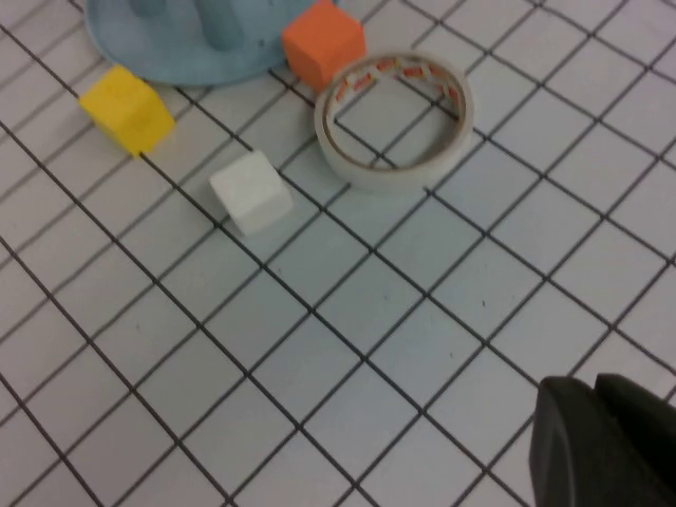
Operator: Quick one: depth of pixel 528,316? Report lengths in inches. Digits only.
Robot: 13.2
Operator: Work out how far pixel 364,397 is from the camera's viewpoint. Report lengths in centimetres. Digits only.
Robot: 32.7
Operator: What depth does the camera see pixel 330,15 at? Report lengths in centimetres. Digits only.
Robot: 38.9
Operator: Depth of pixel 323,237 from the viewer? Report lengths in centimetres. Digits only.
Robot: 36.8
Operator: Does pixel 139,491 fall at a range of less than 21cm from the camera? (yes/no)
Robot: No.
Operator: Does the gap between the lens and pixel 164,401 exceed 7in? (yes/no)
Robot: Yes.
